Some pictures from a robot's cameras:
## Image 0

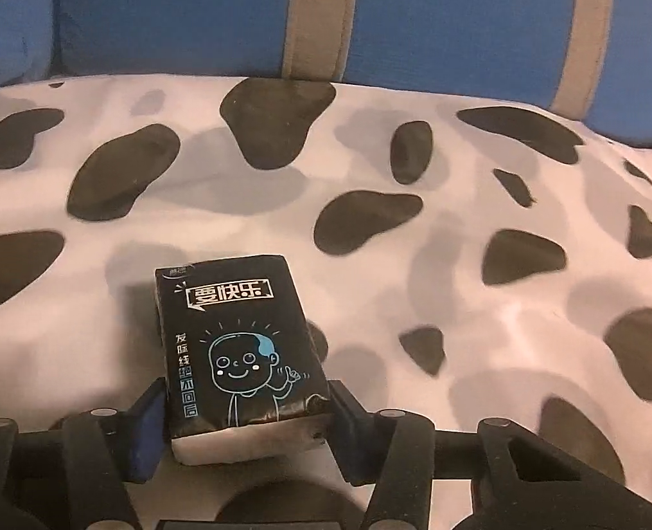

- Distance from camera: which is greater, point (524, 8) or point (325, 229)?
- point (524, 8)
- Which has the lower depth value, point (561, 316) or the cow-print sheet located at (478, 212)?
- point (561, 316)
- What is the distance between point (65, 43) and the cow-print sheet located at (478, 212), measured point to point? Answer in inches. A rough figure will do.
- approx. 12in
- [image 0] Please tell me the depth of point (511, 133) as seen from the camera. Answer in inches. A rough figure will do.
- approx. 12in
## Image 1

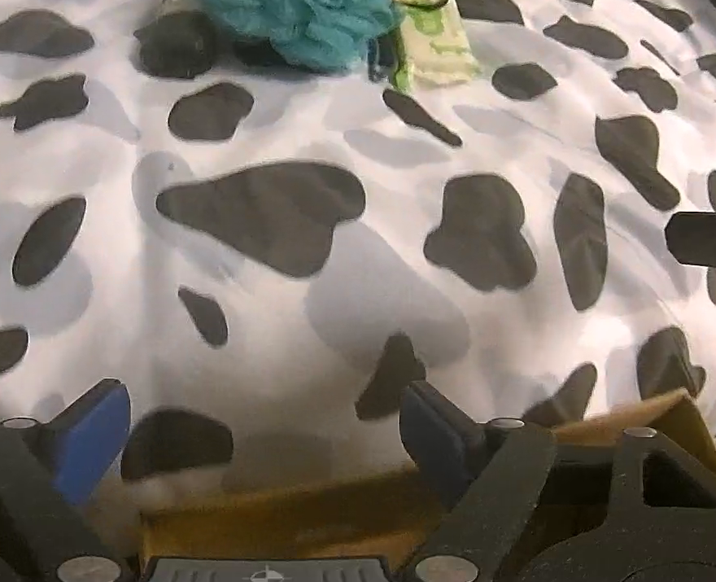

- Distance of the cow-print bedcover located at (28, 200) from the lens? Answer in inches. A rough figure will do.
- approx. 11in
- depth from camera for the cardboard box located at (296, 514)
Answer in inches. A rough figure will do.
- approx. 9in
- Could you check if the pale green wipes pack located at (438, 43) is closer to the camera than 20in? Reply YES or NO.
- YES
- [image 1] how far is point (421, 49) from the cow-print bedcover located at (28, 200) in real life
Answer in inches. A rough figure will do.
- approx. 11in
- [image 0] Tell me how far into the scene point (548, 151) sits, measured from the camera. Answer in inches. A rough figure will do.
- approx. 12in
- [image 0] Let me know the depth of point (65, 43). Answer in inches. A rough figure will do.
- approx. 11in
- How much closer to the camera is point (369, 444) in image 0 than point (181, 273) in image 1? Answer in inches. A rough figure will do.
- 6in
